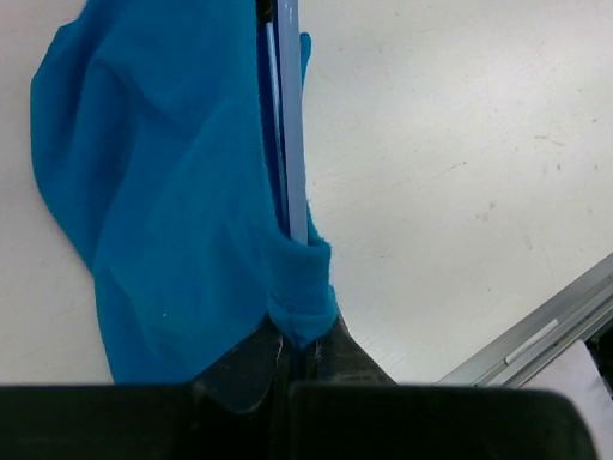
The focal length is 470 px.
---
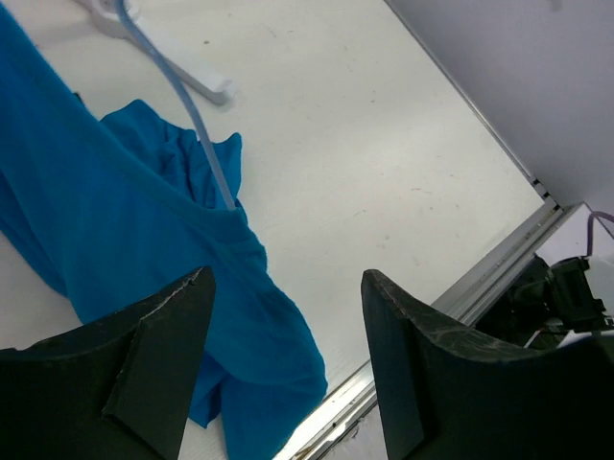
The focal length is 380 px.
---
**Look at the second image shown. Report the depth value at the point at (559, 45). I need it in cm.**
60.2

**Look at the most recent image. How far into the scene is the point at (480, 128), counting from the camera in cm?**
67.3

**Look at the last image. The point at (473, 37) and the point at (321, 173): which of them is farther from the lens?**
point at (473, 37)

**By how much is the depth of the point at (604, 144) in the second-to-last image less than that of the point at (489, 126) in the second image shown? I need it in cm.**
18.2

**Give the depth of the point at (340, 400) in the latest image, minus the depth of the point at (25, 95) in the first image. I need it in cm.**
7.1

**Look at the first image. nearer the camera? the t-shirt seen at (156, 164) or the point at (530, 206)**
t-shirt seen at (156, 164)

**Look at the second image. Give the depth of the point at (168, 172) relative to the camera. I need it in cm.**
42.2

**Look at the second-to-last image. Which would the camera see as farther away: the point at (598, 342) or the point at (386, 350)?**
point at (598, 342)

